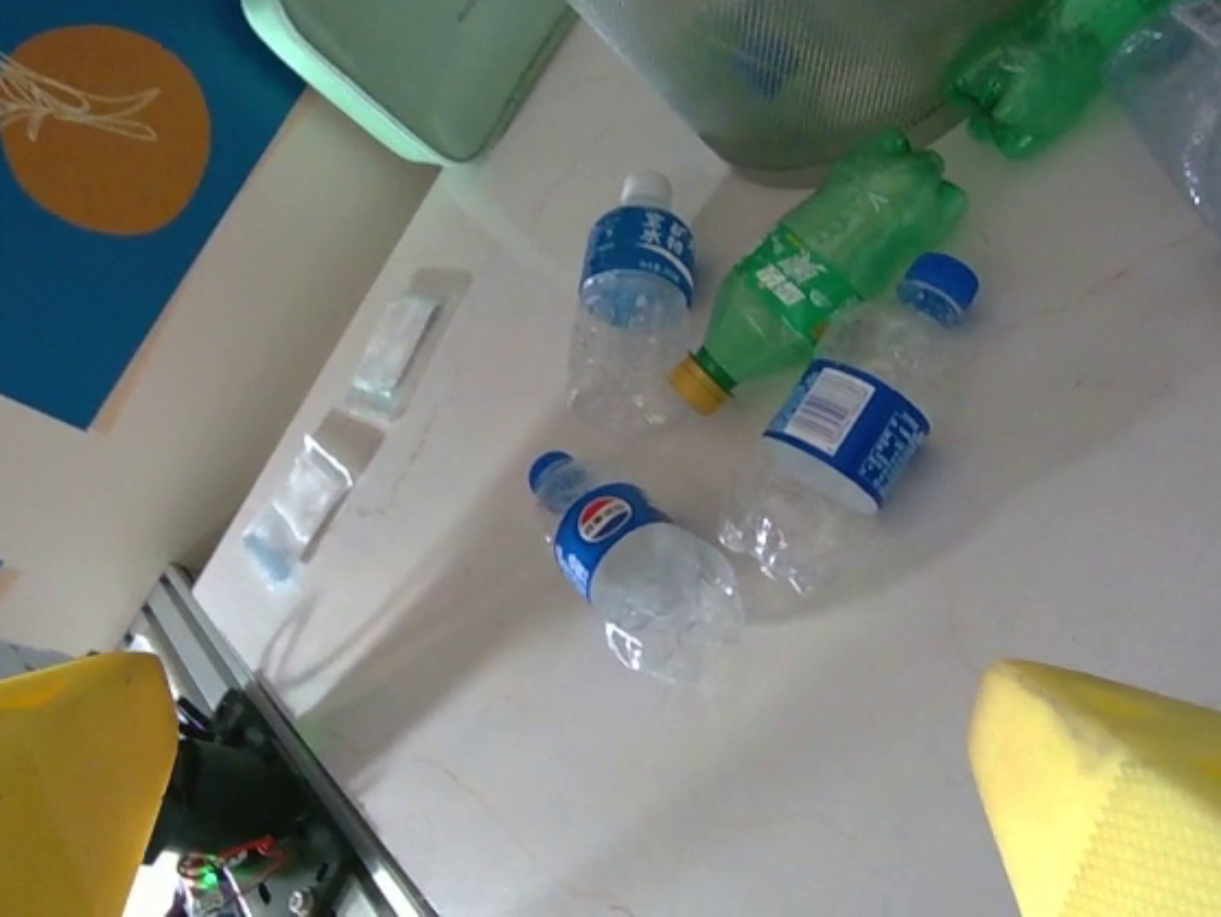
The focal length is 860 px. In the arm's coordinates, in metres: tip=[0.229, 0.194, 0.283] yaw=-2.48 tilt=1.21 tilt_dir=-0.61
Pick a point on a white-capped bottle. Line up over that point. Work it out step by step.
White-capped bottle: at (640, 261)
Spot straight below the gripper: (1105, 912)
Error right in the image ≈ -0.116 m
Error up in the image ≈ 0.308 m
Image right, in the arm's axes = (cos(yaw), sin(yaw)) = (cos(-2.48), sin(-2.48)) = (-0.789, -0.614)
Image up, in the arm's axes = (-sin(yaw), cos(yaw)) = (0.614, -0.789)
Move = error right * image right + error up * image up = -0.116 * (-0.789, -0.614) + 0.308 * (0.614, -0.789) = (0.281, -0.172) m
New position = tip + move = (0.229, 0.194) + (0.281, -0.172) = (0.510, 0.022) m
Length of the move = sqrt(0.281^2 + (-0.172)^2) = 0.329 m
Lined up already (within 0.02 m)? 0.329 >= 0.02, so no
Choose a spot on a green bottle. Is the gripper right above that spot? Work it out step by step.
Green bottle: at (887, 206)
Spot straight below the gripper: (1105, 912)
Error right in the image ≈ 0.011 m, after correcting for the viewing angle (in raw pixels, the point is left of the landing spot)
Error up in the image ≈ 0.271 m
Image right, in the arm's axes = (cos(yaw), sin(yaw)) = (cos(-2.48), sin(-2.48)) = (-0.789, -0.614)
Image up, in the arm's axes = (-sin(yaw), cos(yaw)) = (0.614, -0.789)
Move = error right * image right + error up * image up = 0.011 * (-0.789, -0.614) + 0.271 * (0.614, -0.789) = (0.158, -0.221) m
New position = tip + move = (0.229, 0.194) + (0.158, -0.221) = (0.387, -0.027) m
Length of the move = sqrt(0.158^2 + (-0.221)^2) = 0.272 m
Lined up (within 0.02 m)? 0.272 >= 0.02, so no
